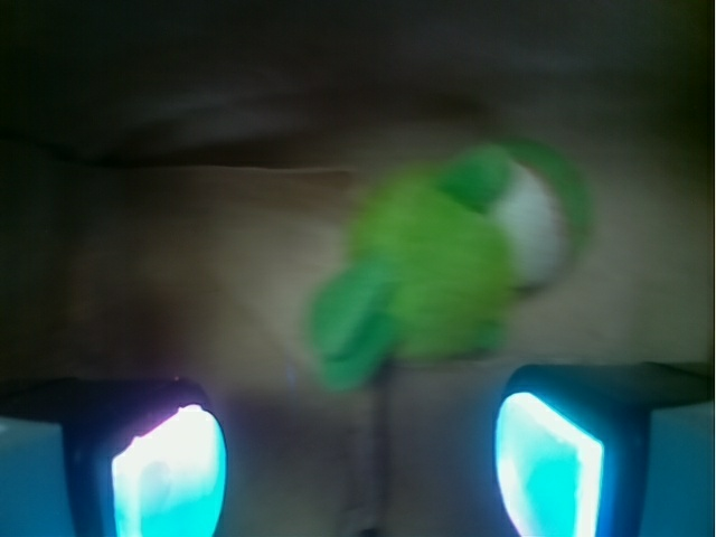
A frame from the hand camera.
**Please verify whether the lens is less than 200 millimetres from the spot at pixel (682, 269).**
yes

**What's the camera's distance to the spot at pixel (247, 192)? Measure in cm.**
11.7 centimetres

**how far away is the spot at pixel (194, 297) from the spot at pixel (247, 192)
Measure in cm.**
3.8 centimetres

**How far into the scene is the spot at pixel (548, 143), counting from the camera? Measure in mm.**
105 millimetres

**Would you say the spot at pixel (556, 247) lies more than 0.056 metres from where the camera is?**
yes

